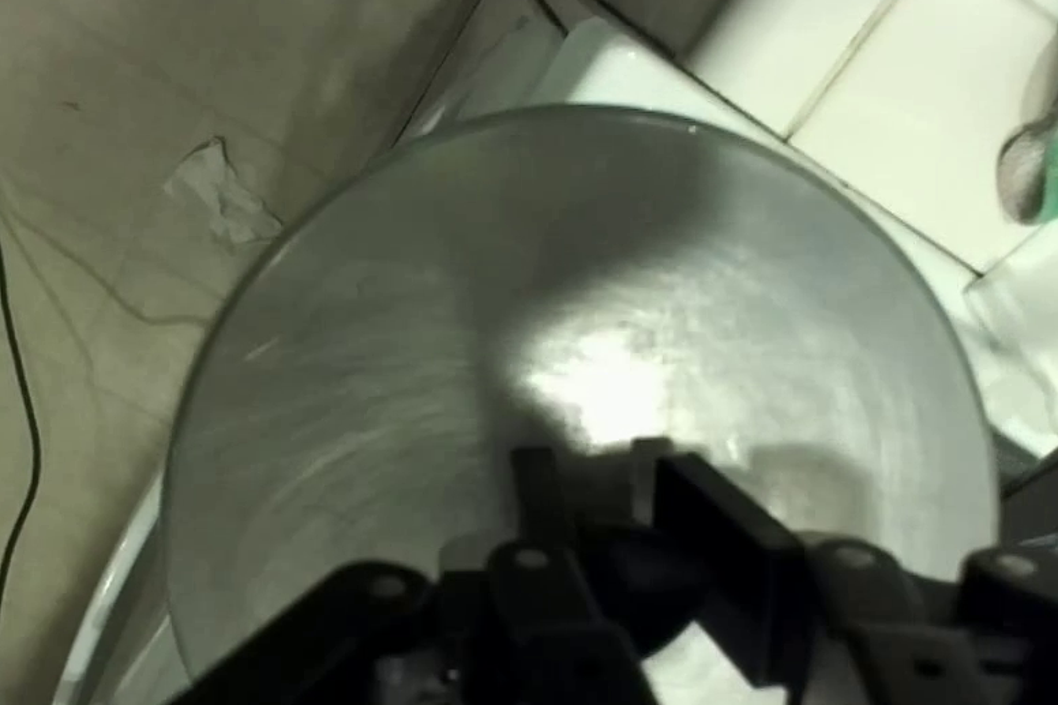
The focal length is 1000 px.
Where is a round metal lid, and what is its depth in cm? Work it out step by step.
Position in the image: (581, 281)
Opposite edges: (179, 417), (942, 315)
Size in the image = √((942 − 179)² + (417 − 315)²) = 770 px
True size ≈ 13.1 cm
Depth = focal length × true size / size in the image = 1000 × 13.1 / 770 = 17.0 cm
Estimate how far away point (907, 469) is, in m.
0.174
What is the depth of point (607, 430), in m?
0.173
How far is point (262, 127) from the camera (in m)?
1.337
